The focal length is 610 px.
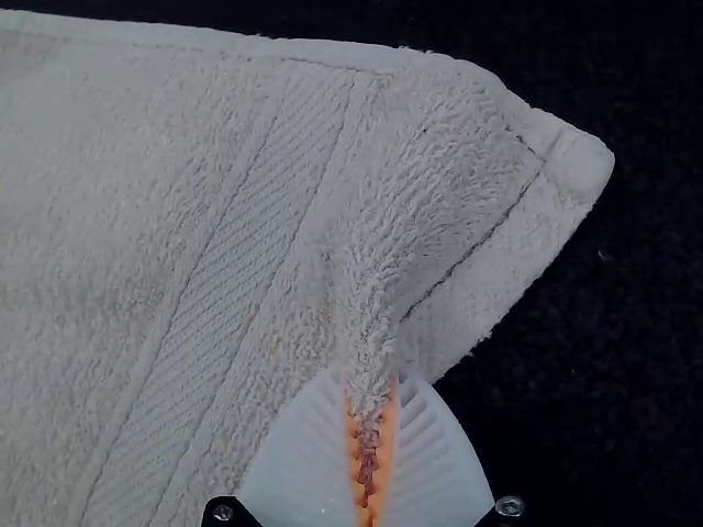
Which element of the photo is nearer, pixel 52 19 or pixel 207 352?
pixel 207 352

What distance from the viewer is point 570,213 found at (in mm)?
117

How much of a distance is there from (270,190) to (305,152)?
12mm

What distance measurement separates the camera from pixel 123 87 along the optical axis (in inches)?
6.48

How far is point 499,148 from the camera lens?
0.12 meters

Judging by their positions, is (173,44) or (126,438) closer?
(126,438)

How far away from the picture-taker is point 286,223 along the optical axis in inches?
5.25

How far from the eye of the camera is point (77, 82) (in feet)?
0.57

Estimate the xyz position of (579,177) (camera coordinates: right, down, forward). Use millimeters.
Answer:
(46, -20, 117)

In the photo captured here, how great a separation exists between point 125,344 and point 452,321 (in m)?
0.08

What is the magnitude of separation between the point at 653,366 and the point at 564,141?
0.05 meters

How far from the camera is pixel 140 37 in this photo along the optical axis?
17.1cm

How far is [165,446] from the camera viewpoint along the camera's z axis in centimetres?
12.3

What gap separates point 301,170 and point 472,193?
0.04 metres

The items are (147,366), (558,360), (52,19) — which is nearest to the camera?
(558,360)

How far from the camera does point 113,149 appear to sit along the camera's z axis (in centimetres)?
15.6

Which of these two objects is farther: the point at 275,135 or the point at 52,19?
the point at 52,19

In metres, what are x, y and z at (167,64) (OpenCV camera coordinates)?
(-0.056, -0.062, 0.161)

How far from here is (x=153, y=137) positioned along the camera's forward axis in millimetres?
152

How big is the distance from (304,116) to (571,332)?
79 millimetres

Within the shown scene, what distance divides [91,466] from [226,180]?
7.7 cm

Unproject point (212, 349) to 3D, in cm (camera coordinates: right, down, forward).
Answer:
(-3.2, 1.6, 12.8)

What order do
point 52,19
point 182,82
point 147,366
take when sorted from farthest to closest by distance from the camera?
point 52,19 > point 182,82 > point 147,366
